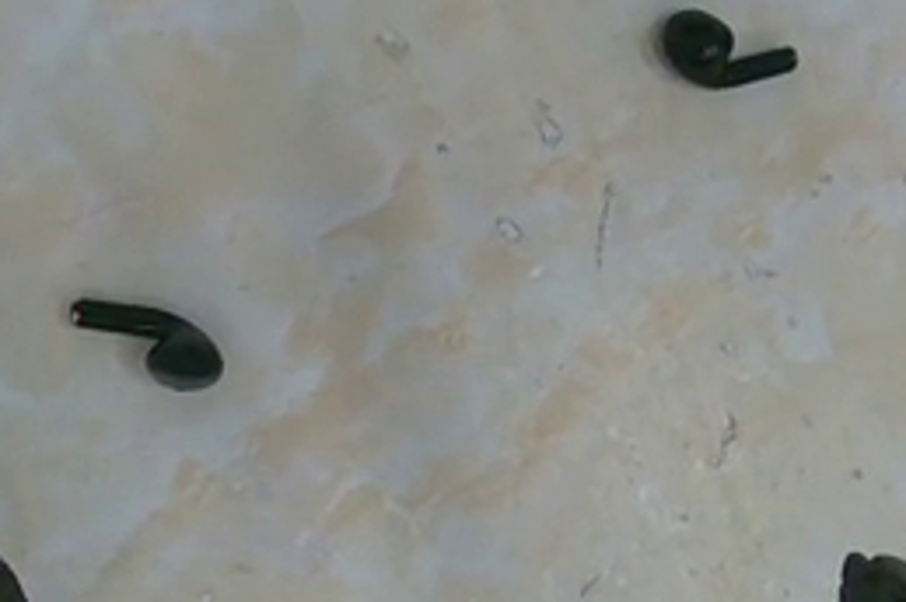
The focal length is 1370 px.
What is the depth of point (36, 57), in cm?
27.9
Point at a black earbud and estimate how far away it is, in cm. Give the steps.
Position in the image: (183, 362)
Endpoints: (102, 302), (214, 380)
Size in pixels = √((214 − 102)² + (380 − 302)²) = 136 px
Actual size ≈ 2.8 cm
Depth = focal length × actual size / size in pixels = 1370 × 2.8 / 136 = 28.2 cm
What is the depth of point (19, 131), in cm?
27.9
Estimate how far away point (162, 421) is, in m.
0.284
